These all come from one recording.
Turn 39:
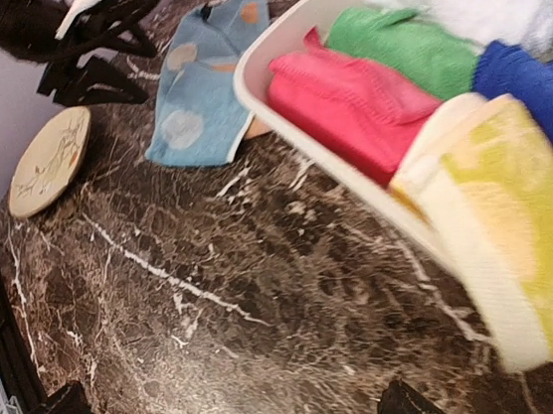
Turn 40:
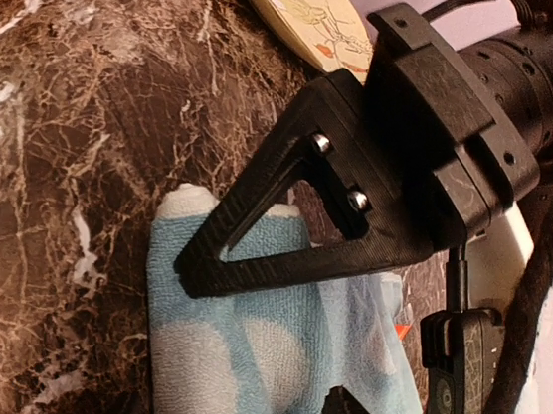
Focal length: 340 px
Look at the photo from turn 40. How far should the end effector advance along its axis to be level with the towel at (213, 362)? 1.6 cm or so.
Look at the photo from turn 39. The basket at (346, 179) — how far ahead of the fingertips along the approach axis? Close to 11.6 cm.
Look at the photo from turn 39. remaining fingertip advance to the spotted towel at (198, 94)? That'd be 31.0 cm.
